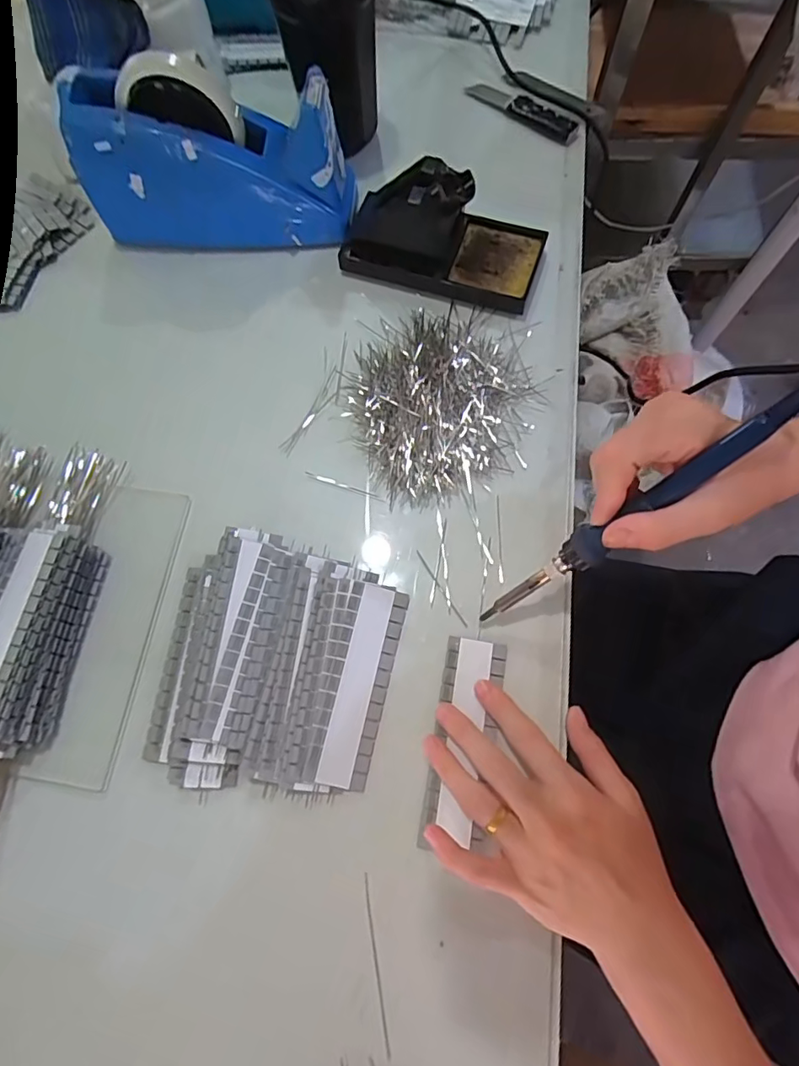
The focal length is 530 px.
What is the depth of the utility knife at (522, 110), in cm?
49.2
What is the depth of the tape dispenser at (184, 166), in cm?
41.9
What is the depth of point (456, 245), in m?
0.380
